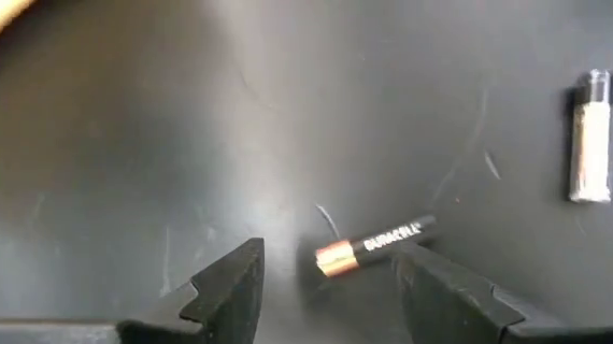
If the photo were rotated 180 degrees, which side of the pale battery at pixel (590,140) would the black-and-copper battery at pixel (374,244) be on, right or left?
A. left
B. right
B
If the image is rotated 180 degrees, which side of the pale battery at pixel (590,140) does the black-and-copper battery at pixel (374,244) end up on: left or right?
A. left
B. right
B
